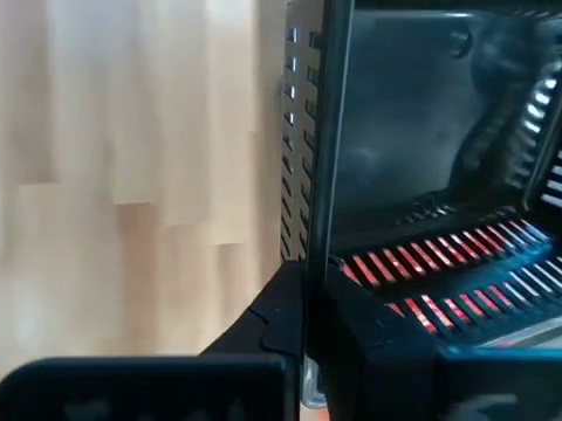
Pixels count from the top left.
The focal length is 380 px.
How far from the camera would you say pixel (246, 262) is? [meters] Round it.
about 0.40 m

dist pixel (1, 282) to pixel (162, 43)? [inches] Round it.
about 10 in

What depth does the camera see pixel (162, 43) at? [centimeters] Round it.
about 34 cm

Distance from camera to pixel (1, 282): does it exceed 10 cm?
yep

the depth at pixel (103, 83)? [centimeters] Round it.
about 32 cm

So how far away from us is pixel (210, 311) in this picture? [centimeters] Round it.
about 38 cm

